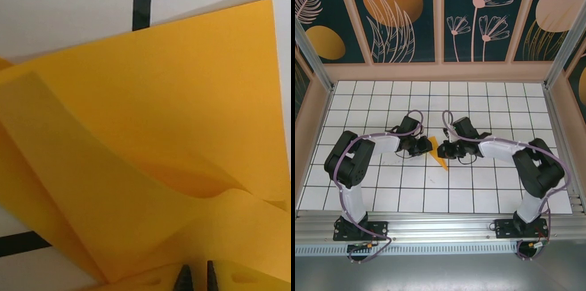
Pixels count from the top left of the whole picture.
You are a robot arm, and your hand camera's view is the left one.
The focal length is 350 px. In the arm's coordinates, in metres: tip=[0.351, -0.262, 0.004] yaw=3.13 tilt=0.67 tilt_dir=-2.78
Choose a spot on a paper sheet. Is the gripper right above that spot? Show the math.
Paper sheet: pixel (174, 136)
Spot straight below the gripper: (194, 275)
Gap right in the image: about -0.006 m
Gap up in the image: about 0.038 m
Image right, in the arm's axes = (cos(yaw), sin(yaw)) = (cos(3.13), sin(3.13)) = (-1.000, 0.012)
Image up, in the arm's axes = (-sin(yaw), cos(yaw)) = (-0.012, -1.000)
Move = gap right * image right + gap up * image up = -0.006 * (-1.000, 0.012) + 0.038 * (-0.012, -1.000) = (0.006, -0.038) m
Target = tip + move = (0.351, -0.262) + (0.006, -0.038) = (0.357, -0.300) m
Length of the move = sqrt(0.006^2 + (-0.038)^2) = 0.038 m
Lined up (within 0.02 m)? 0.038 >= 0.02, so no
